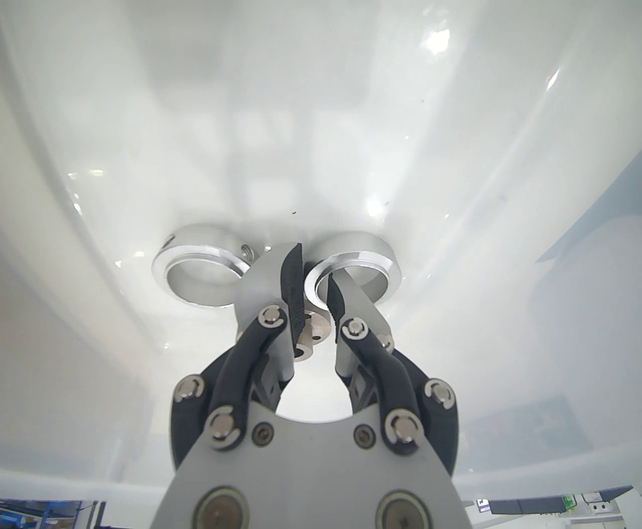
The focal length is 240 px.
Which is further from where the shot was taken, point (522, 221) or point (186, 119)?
point (522, 221)

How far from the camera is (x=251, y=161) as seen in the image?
0.088 meters

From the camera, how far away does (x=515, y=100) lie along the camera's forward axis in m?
0.077

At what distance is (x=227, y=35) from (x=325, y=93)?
3.1cm

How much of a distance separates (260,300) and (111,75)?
0.087 metres

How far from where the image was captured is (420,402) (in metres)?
0.070

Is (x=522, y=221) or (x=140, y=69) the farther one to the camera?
(x=522, y=221)

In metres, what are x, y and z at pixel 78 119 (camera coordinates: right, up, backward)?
(-0.079, 0.050, -0.073)

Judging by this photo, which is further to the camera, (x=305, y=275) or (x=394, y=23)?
(x=305, y=275)

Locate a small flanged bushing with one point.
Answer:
[311,333]

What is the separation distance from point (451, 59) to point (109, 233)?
0.150m

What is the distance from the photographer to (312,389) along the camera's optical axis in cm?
27.9

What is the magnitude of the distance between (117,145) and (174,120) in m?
0.024

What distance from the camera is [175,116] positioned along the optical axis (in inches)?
2.99

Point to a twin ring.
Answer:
(165,264)

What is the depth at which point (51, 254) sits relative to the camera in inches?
4.47

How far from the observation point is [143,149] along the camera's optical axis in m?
0.083

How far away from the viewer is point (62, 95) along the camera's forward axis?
0.068m

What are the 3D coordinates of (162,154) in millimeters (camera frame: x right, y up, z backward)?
(-55, 41, -84)
